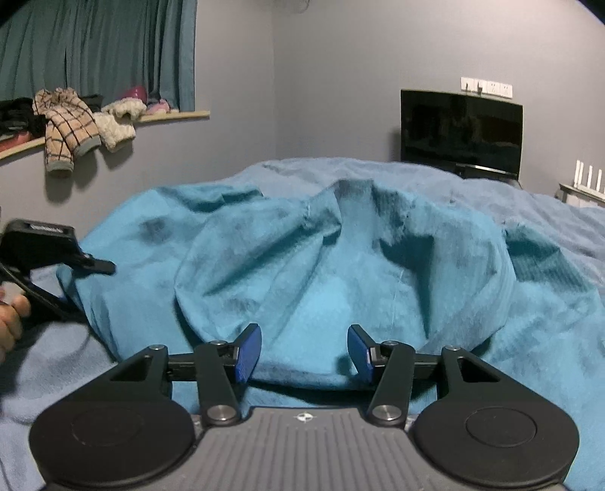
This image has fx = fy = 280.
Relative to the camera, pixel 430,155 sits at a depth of 5.3 feet.
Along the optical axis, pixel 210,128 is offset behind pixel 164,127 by 1.2 feet.
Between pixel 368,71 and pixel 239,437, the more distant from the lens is pixel 368,71.
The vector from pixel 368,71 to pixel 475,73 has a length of 2.6 feet.
